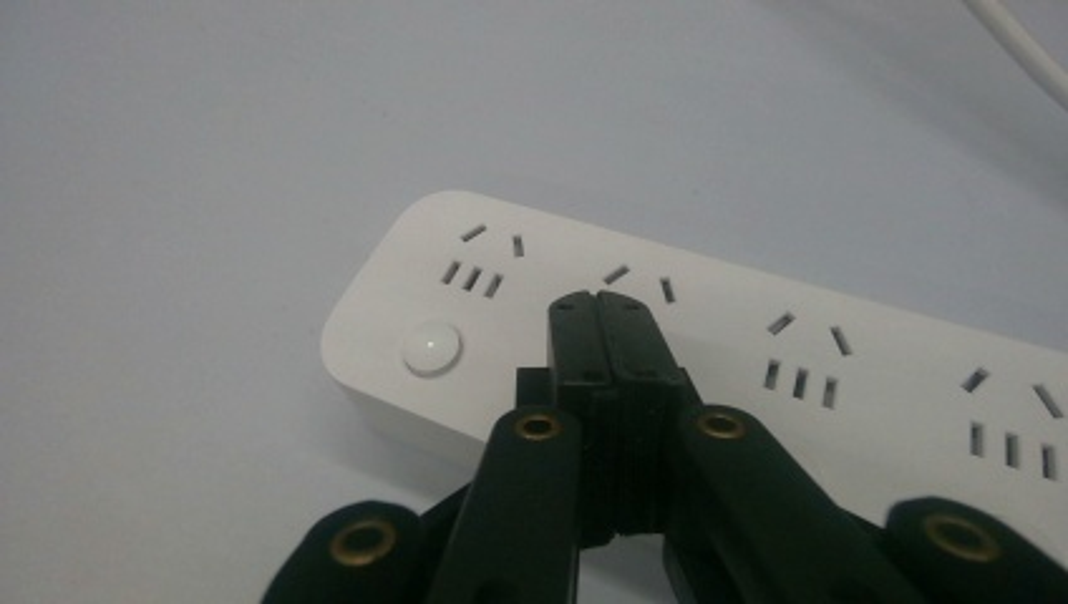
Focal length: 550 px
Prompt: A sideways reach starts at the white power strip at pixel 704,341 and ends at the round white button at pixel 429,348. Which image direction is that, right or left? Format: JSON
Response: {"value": "left"}

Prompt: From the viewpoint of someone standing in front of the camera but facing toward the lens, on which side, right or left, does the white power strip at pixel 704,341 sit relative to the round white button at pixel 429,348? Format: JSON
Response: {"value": "left"}

